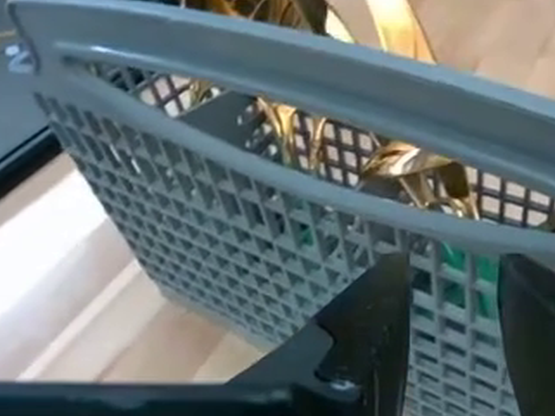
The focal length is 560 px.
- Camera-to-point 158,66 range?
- It's roughly 18.6 centimeters from the lens.
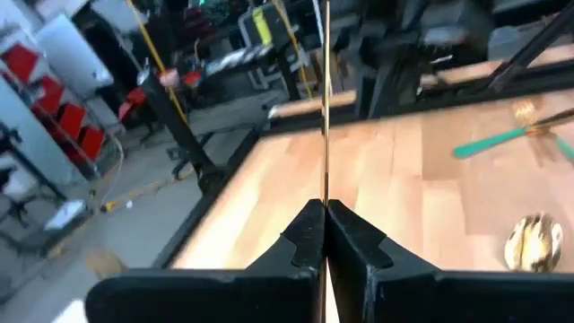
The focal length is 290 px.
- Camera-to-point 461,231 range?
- It's roughly 33.8 centimeters from the lens.
